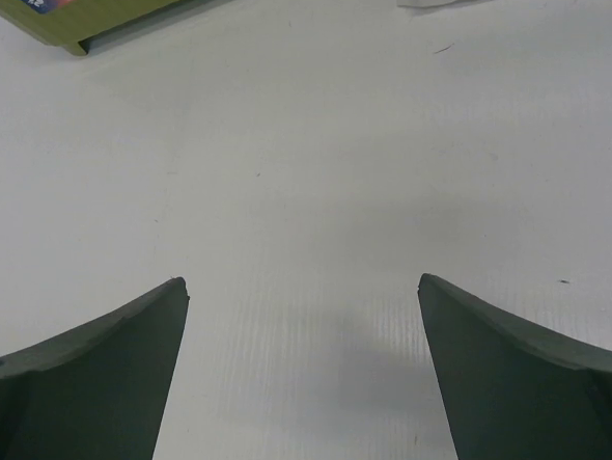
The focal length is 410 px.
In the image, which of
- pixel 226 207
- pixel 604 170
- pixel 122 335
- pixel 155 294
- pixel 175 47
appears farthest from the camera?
pixel 175 47

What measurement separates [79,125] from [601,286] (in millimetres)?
470

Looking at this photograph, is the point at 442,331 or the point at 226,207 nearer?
the point at 442,331

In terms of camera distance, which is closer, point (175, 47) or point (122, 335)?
point (122, 335)

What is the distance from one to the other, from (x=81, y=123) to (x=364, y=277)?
1.141 feet

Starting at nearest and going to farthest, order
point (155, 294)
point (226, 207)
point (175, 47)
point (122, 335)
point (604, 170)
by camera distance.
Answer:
point (122, 335)
point (155, 294)
point (604, 170)
point (226, 207)
point (175, 47)

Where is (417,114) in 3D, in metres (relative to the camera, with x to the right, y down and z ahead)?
(0.080, -0.083, 0.291)

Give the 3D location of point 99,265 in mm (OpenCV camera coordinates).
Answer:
(-181, 31, 354)

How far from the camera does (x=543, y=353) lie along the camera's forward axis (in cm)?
7.7

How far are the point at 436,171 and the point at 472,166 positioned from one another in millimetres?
23

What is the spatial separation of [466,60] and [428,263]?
15.1 centimetres

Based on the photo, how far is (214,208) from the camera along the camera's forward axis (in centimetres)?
32.9

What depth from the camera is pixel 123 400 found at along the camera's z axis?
98 millimetres

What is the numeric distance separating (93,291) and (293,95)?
23.8 centimetres

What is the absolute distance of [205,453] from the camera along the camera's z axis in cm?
26.5

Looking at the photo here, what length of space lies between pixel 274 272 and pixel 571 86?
0.753 feet

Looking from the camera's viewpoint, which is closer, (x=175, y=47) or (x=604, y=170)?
(x=604, y=170)

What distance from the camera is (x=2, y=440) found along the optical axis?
0.06 m

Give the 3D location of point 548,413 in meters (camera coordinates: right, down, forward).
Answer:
(0.044, 0.033, 0.071)

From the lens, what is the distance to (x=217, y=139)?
1.152 feet

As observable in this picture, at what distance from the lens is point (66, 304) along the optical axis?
1.155ft

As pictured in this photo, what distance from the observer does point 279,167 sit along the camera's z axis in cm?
31.9

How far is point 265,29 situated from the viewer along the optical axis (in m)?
0.37
